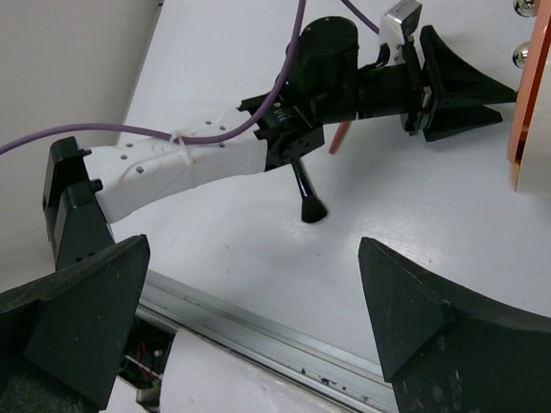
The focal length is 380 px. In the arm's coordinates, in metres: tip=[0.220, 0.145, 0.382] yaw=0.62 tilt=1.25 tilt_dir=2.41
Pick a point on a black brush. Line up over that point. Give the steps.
Black brush: pixel (313, 212)
Where the gripper would land: (434, 295)
Error right in the image ≈ -0.146 m
Error up in the image ≈ 0.119 m
Image right, in the arm's axes = (cos(yaw), sin(yaw)) = (cos(0.62), sin(0.62)) = (0.814, 0.581)
Image up, in the arm's axes = (-sin(yaw), cos(yaw)) = (-0.581, 0.814)
Move = error right · image right + error up · image up = -0.146 · (0.814, 0.581) + 0.119 · (-0.581, 0.814) = (-0.188, 0.012) m
New position = tip + move = (0.220, 0.145) + (-0.188, 0.012) = (0.032, 0.157) m
Distance to move = √((-0.188)² + 0.012²) = 0.188 m
Lined up to begin with (within 0.02 m)? 0.188 ≥ 0.02, so no
